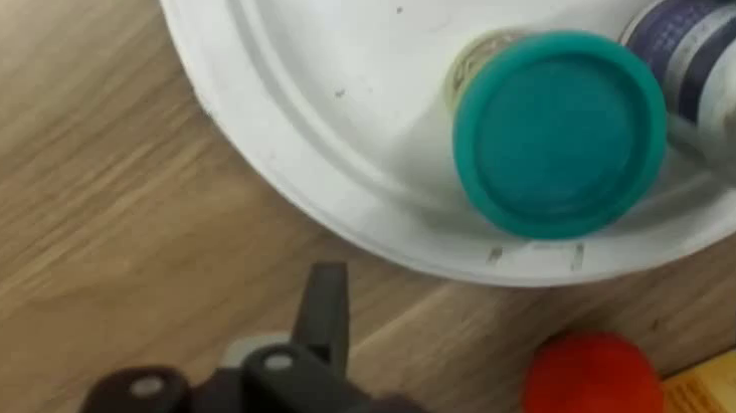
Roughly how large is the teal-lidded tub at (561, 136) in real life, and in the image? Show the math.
Real span: about 5.1 cm
Opposite edges: (451, 135), (667, 135)
Span in pixels = 667 - 451 = 216 px
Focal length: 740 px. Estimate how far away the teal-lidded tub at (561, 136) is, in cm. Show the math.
Depth = focal length * real span / span in pixels = 740 * 5.1 / 216 = 17.5 cm
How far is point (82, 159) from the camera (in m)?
0.21
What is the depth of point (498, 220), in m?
0.18
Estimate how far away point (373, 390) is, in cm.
25.7
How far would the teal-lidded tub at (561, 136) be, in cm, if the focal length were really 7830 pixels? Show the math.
Depth = focal length * real span / span in pixels = 7830 * 5.1 / 216 = 184.9 cm
